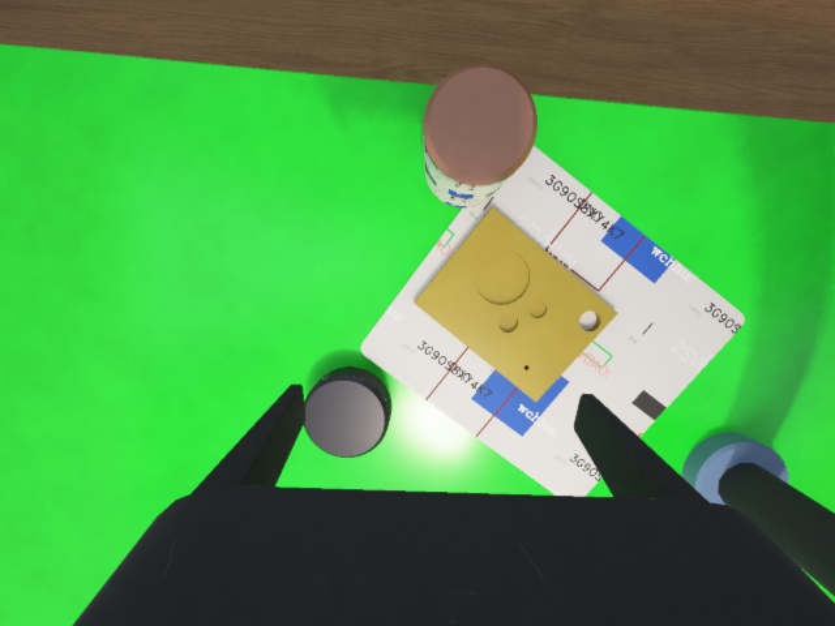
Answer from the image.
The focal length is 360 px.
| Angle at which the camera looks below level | 81° |
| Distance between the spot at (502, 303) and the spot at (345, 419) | 7 inches |
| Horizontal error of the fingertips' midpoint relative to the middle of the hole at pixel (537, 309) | 4 inches |
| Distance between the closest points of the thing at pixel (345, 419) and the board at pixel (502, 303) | 3 inches |
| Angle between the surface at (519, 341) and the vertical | 90° |
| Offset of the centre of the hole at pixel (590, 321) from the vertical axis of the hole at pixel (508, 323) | 3 inches |
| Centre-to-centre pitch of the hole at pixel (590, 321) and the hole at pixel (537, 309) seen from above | 2 inches |
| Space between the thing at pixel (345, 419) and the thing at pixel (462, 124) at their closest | 7 inches |
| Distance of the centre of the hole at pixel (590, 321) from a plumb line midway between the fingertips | 6 inches |
